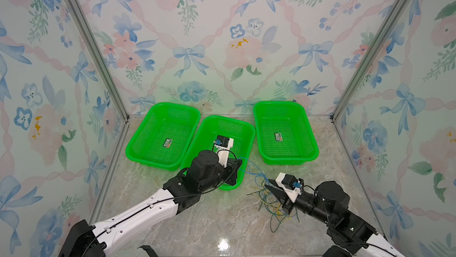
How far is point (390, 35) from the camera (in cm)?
87.6
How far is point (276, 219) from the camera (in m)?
0.847
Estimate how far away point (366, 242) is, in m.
0.515
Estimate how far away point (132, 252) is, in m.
0.606
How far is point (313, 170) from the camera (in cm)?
101.4
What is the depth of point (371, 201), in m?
0.973
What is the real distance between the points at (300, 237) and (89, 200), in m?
0.880
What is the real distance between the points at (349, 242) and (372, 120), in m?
0.673
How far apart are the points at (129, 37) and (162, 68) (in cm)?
18.6
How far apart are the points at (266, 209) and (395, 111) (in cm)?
63.0
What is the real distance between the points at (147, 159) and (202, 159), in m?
0.569
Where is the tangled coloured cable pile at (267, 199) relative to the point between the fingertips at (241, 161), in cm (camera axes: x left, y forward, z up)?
-12.7, 16.8, -17.8
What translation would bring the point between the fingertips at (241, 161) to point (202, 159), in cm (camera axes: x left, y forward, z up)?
11.8, -18.6, 2.3
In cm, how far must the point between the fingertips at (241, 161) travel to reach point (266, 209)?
26.8
